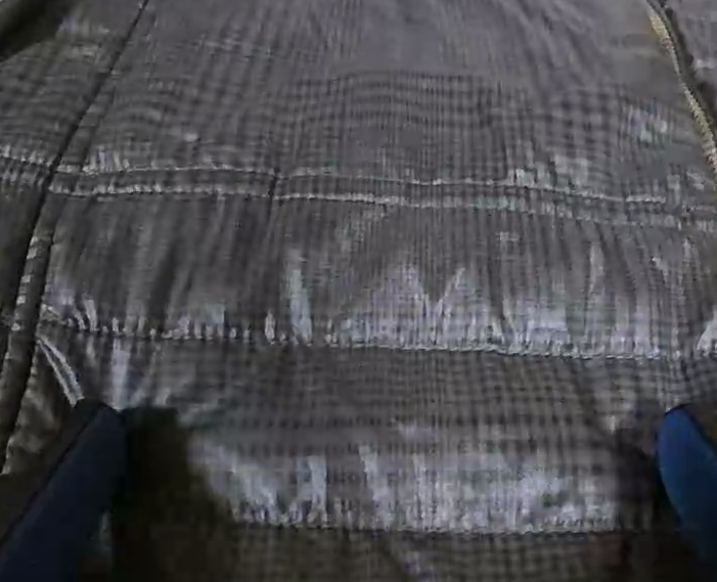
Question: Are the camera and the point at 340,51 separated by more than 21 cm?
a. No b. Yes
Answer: a. No

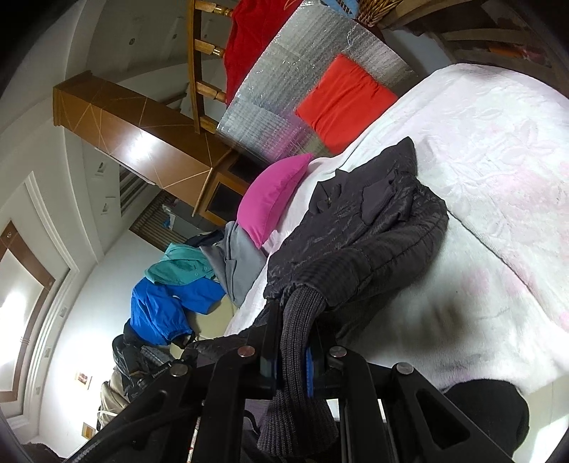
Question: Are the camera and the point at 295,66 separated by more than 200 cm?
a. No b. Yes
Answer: a. No

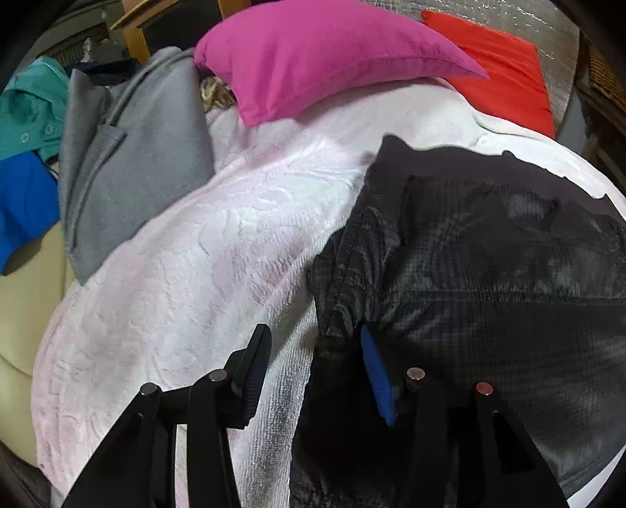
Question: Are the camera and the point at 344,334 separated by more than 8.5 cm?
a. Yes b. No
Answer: a. Yes

